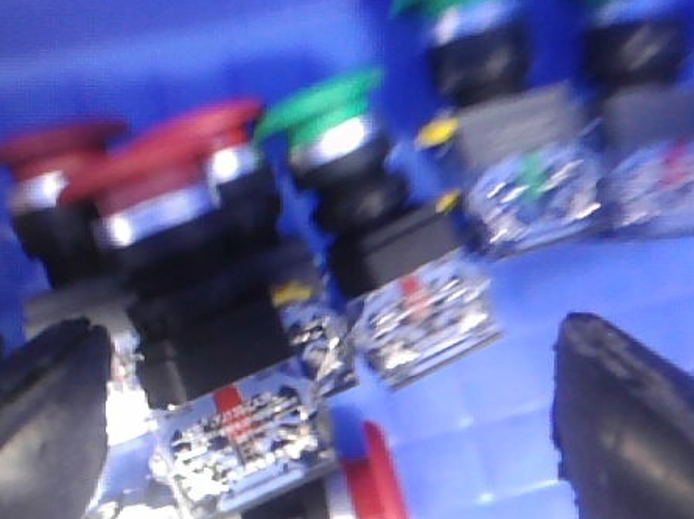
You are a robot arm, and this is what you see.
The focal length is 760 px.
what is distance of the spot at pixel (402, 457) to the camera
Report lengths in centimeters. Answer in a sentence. The spot at pixel (402, 457) has a depth from the camera of 22.0 cm.
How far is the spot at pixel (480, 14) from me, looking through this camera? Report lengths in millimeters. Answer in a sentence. From the lens, the spot at pixel (480, 14) is about 194 mm away.
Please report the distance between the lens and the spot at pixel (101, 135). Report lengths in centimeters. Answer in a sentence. Along the camera's viewing axis, the spot at pixel (101, 135) is 18.0 cm out.
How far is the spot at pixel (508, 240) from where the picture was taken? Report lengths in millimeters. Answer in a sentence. The depth of the spot at pixel (508, 240) is 197 mm.
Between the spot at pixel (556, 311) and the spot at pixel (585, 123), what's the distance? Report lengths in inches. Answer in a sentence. The Euclidean distance from the spot at pixel (556, 311) to the spot at pixel (585, 123) measures 2.2 in.
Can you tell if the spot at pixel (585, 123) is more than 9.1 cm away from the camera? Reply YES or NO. YES
